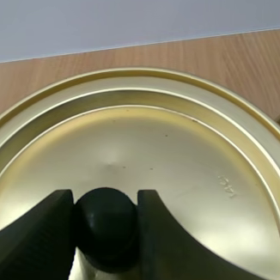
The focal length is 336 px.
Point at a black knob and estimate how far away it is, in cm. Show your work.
Pixel: (107, 221)
Edges: (105, 187), (108, 271)
Size in pixels = √((108 − 105)² + (271 − 187)²) = 84 px
Physical size ≈ 2.8 cm
Depth = focal length × physical size / size in pixels = 336 × 2.8 / 84 = 11.2 cm
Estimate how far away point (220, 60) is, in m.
0.297
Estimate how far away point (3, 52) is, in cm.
34.0
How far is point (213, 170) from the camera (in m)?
0.153
